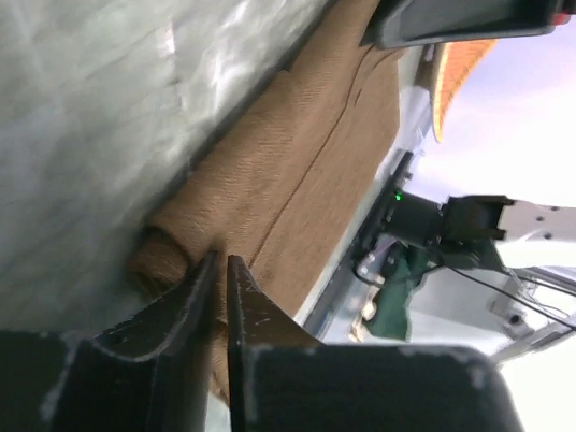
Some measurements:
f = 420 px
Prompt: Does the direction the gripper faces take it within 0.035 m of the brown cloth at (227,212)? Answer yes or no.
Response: yes

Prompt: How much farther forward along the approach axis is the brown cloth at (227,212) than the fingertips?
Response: about 0.006 m

